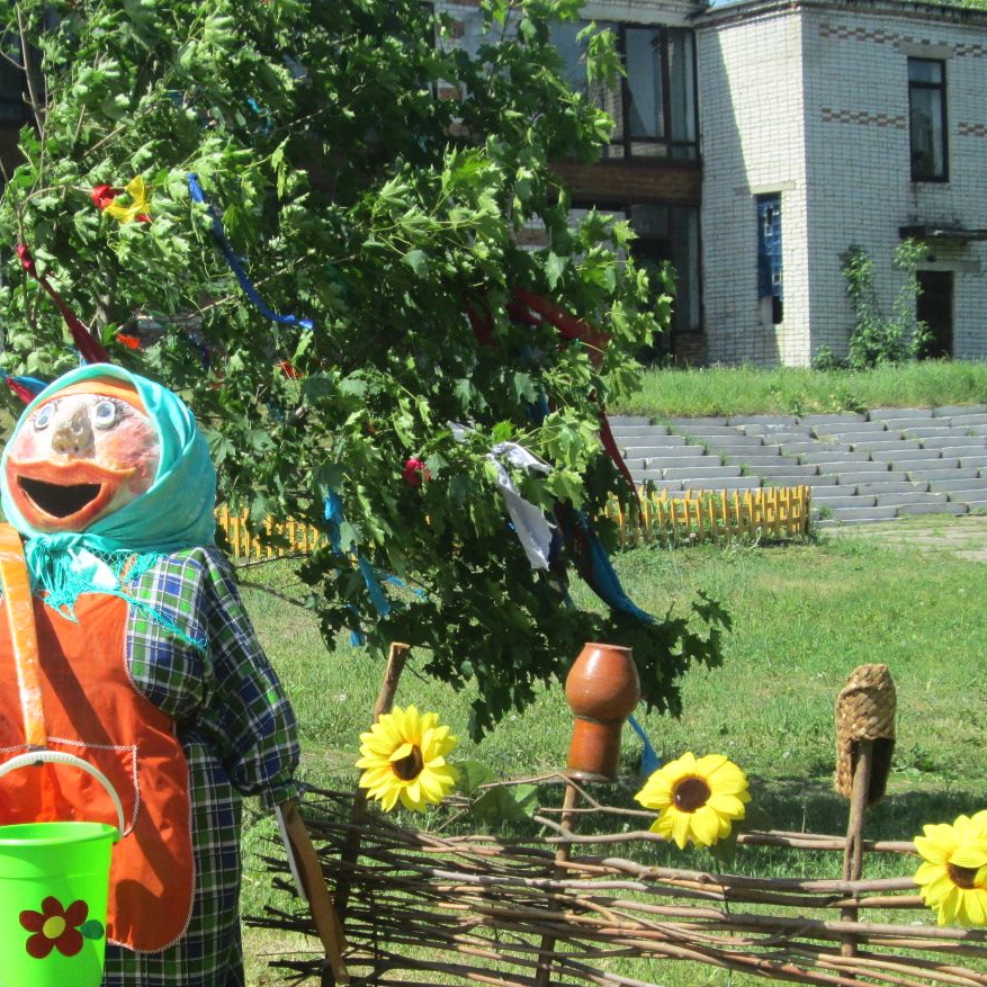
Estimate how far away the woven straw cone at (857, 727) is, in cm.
372.1
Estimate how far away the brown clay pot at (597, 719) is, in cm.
413.3
